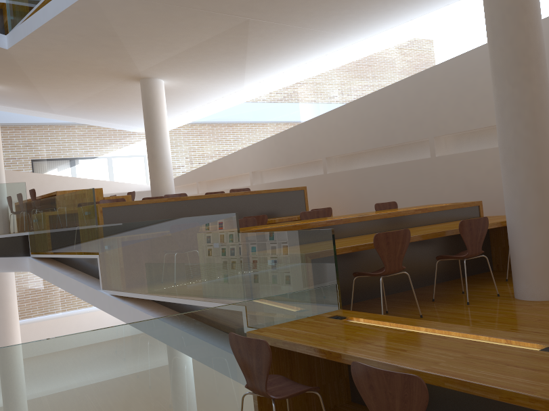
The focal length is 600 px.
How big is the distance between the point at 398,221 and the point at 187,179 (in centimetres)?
836

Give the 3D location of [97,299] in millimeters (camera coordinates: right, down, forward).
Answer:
(-2125, 1131, 7144)

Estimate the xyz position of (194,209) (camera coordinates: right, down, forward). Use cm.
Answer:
(-105, 5, 787)

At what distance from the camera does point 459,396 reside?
327 cm

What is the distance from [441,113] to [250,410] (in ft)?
17.3

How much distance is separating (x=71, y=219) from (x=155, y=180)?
122 inches

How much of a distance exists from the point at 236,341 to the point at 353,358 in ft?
2.12

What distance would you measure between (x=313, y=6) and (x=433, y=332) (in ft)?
17.0

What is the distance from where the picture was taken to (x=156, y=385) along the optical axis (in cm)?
340

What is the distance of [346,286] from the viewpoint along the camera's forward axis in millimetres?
5501

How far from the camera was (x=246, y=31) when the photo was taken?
8.14 m

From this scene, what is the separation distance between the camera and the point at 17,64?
32.3 ft

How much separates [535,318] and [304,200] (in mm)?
4940

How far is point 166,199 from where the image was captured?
25.1 feet

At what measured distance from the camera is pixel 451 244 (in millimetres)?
6360

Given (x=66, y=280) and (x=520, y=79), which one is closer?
(x=520, y=79)

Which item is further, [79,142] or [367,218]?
[79,142]

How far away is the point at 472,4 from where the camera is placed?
7397mm

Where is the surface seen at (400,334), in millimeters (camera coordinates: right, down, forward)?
(661, 678, 3184)

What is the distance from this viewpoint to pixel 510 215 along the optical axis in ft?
16.3

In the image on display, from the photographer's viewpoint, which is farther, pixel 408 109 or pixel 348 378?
pixel 408 109

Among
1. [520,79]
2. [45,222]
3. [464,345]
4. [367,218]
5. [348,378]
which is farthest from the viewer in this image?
[45,222]

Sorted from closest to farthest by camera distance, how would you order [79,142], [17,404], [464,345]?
[464,345], [17,404], [79,142]
